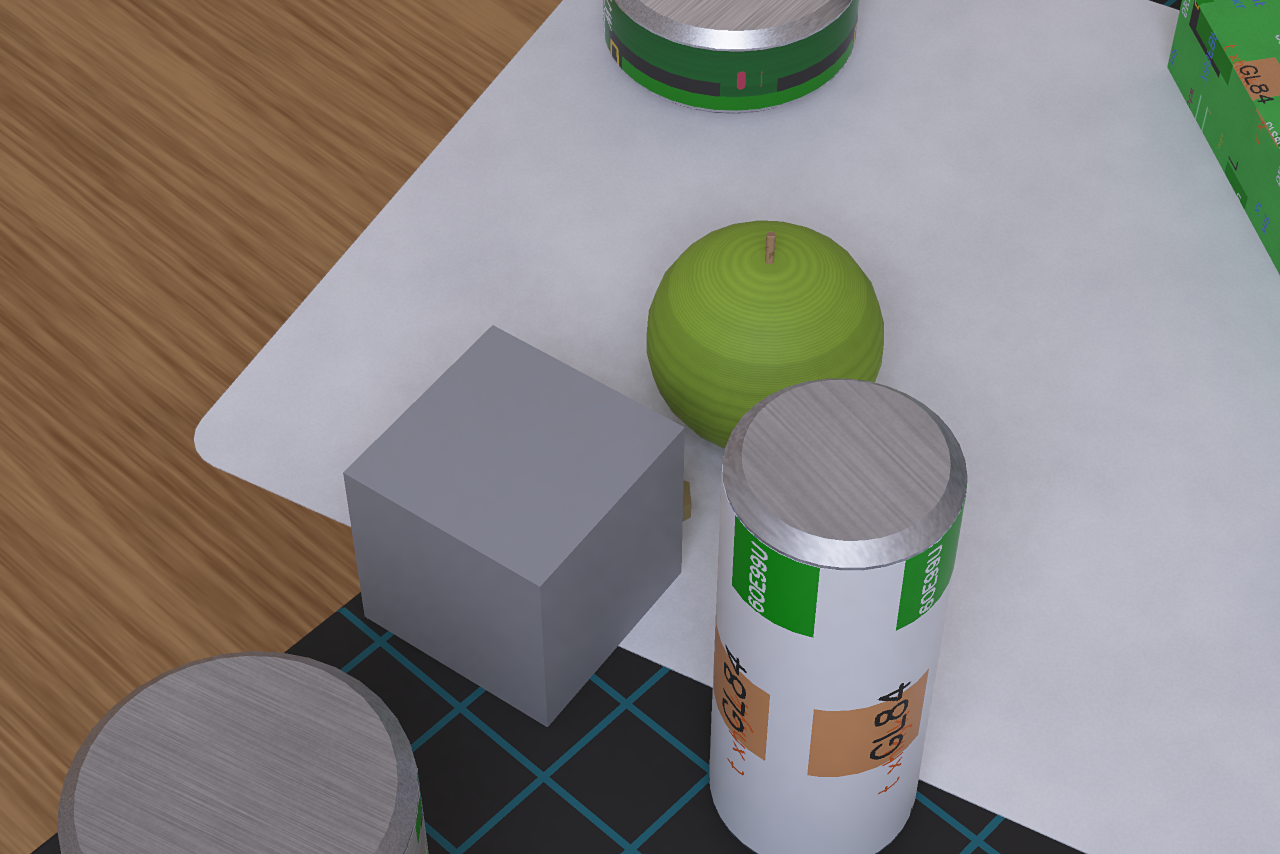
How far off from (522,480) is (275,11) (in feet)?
4.79

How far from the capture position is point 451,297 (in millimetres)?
727

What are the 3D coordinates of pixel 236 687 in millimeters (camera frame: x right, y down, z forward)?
(-85, 55, 504)

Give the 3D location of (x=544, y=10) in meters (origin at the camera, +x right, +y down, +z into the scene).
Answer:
(-0.080, -0.348, 1.991)

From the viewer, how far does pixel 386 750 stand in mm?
493

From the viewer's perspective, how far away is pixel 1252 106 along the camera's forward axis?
732 mm

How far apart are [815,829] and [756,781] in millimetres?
20

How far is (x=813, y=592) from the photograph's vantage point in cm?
50.7

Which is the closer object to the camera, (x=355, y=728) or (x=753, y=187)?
(x=355, y=728)

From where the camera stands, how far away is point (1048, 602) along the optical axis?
0.65 metres

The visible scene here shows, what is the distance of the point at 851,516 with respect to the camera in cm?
50.2

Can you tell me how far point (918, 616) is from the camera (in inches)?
20.54

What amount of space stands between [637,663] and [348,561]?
3.275 feet

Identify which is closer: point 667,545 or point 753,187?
point 667,545

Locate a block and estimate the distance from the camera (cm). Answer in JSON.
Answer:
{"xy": [518, 522], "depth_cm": 59.2}

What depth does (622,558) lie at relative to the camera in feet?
2.02

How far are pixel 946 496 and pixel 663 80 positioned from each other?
301 mm
